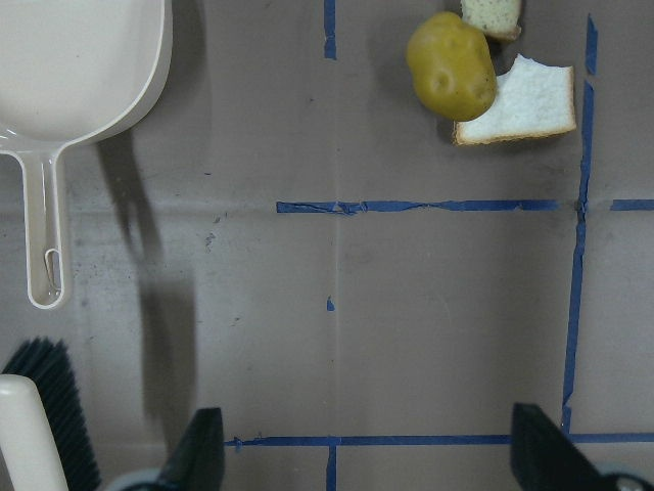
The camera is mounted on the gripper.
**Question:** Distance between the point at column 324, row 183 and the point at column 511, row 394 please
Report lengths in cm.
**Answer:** 28.1

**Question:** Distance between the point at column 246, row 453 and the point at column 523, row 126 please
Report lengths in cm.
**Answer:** 41.5

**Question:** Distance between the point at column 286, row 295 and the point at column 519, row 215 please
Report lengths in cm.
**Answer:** 23.5

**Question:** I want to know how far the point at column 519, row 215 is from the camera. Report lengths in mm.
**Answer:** 451

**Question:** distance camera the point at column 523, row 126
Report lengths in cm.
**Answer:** 42.1

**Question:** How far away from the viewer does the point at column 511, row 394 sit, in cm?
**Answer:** 47.7

